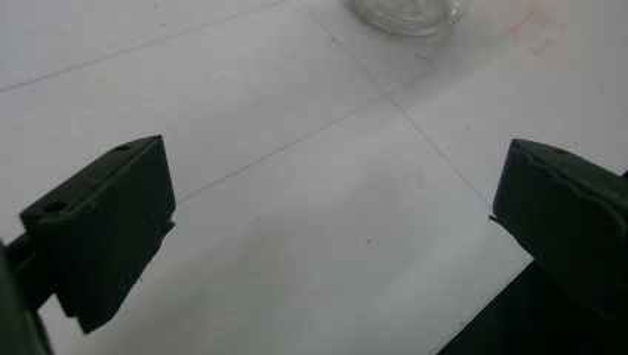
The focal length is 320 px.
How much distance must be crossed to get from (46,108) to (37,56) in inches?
1.36

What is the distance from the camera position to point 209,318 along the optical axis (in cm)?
11.2

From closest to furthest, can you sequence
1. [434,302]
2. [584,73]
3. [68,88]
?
[434,302] → [68,88] → [584,73]

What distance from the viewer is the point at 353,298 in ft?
0.403

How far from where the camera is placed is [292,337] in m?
0.113

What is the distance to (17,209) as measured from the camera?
0.116 metres

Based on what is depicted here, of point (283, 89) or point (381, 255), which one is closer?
point (381, 255)

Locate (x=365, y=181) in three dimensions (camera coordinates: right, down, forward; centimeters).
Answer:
(2.4, 0.2, 14.8)

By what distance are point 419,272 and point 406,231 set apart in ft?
0.059

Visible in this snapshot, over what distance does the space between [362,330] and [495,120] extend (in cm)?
13.5

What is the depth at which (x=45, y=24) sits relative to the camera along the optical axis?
0.547 feet

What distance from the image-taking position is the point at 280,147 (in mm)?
150

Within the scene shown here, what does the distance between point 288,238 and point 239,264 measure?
0.021m

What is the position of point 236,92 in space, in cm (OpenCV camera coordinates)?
(-3.9, -4.3, 16.2)

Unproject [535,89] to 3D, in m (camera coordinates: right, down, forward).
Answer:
(0.136, -0.053, 0.194)

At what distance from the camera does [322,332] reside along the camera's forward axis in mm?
115

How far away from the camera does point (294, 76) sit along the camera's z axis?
6.80 inches

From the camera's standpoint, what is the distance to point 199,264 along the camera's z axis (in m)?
0.121

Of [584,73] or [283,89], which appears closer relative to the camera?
[283,89]

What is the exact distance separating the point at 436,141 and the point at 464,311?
0.267ft

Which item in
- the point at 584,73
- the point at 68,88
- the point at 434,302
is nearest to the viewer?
the point at 434,302

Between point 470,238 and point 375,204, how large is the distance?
0.147 feet

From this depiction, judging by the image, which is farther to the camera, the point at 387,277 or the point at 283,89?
the point at 283,89
